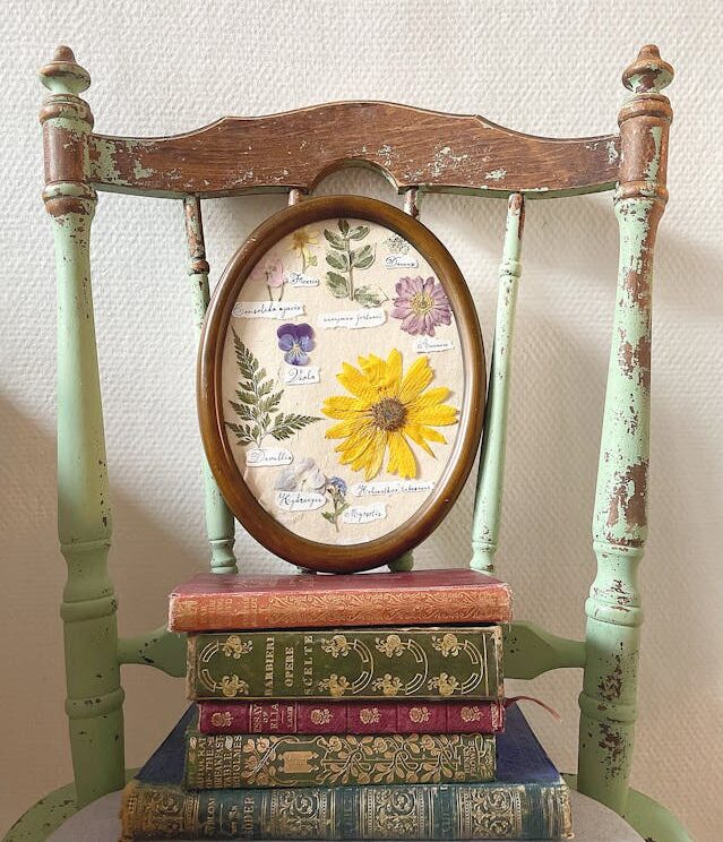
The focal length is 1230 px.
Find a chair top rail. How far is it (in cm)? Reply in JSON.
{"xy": [355, 142], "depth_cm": 79.6}
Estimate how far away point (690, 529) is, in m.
0.901
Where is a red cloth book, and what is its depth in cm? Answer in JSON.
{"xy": [338, 599], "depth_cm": 68.1}
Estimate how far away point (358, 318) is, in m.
0.787
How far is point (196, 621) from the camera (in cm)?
67.7
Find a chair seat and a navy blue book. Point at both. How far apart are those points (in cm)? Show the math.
Chair seat: pixel (108, 823), depth ≈ 68.5 cm
Navy blue book: pixel (355, 807), depth ≈ 66.3 cm
Offset across the image ≈ 13.9 cm
Depth offset = 68.5 - 66.3 = 2.2 cm
Distance = sqrt(offset across the image^2 + depth offset^2) = sqrt(13.9^2 + 2.2^2) = 14.1 cm
